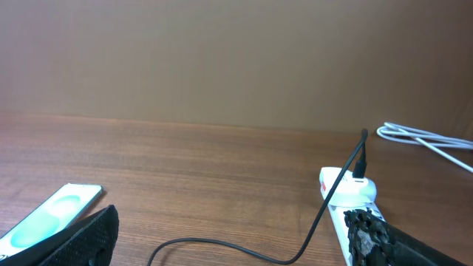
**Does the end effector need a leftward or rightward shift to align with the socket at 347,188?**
Right.

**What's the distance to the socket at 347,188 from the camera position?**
Approximately 32.7 centimeters.

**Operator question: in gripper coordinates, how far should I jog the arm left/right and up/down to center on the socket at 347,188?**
Right 15.4 centimeters / down 13.4 centimeters.

